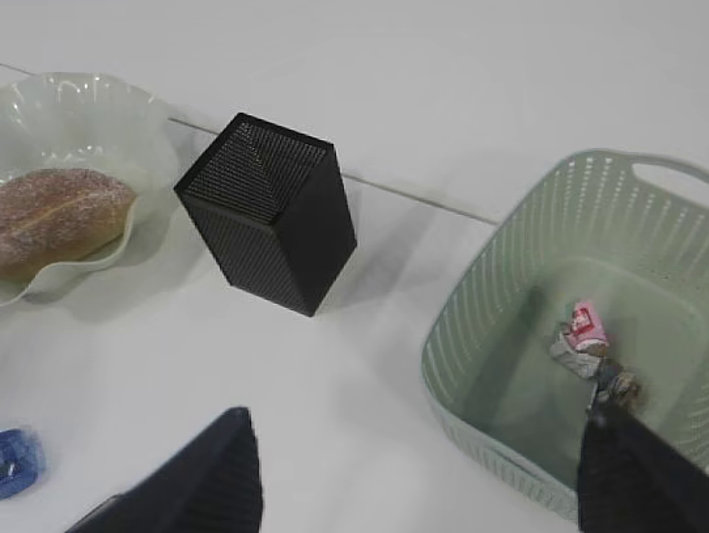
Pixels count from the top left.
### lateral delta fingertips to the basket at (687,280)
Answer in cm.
Right by 19.1 cm.

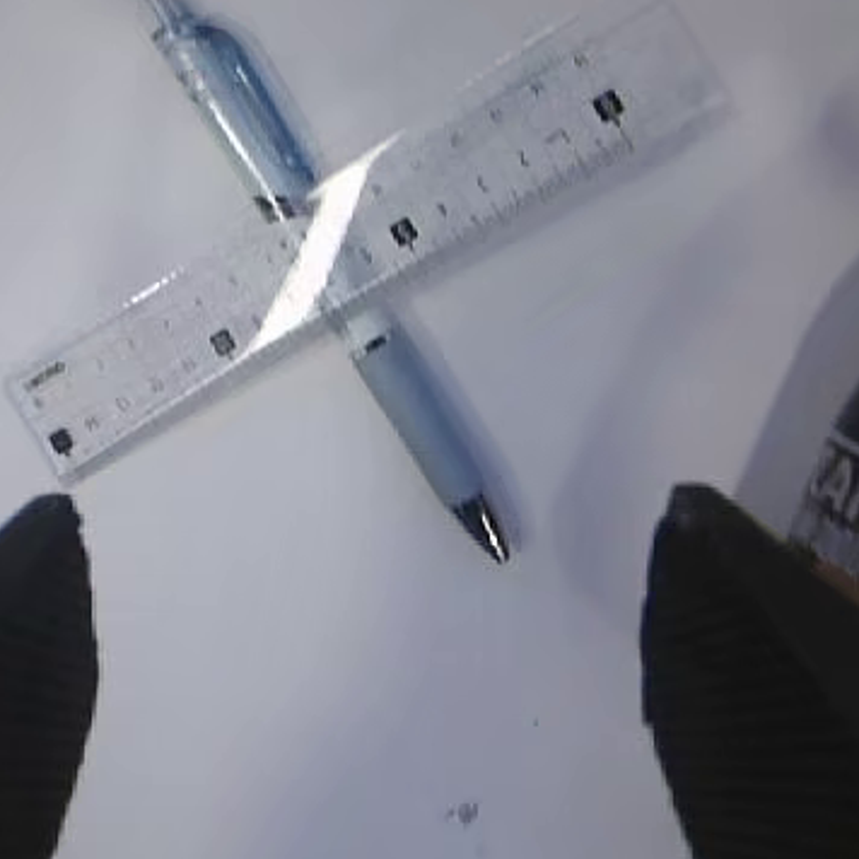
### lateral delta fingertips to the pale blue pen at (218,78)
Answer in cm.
Left by 2.8 cm.

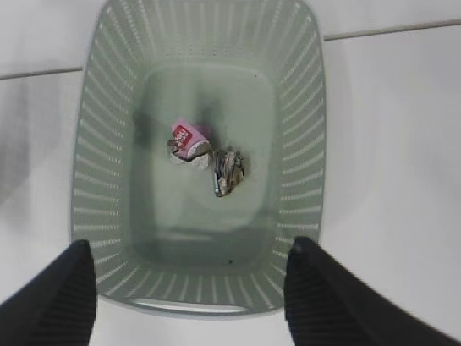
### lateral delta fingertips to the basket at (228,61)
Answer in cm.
Right by 4.0 cm.

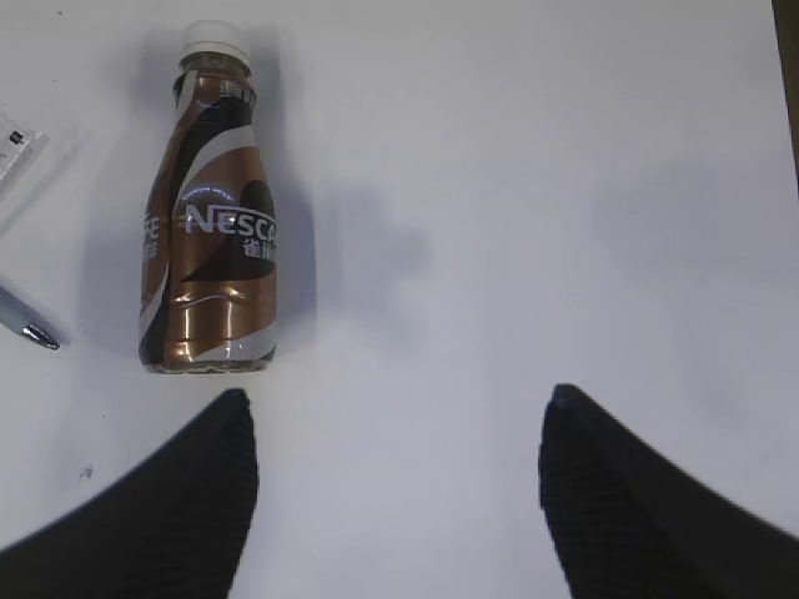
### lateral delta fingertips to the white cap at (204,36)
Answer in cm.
Left by 8.5 cm.

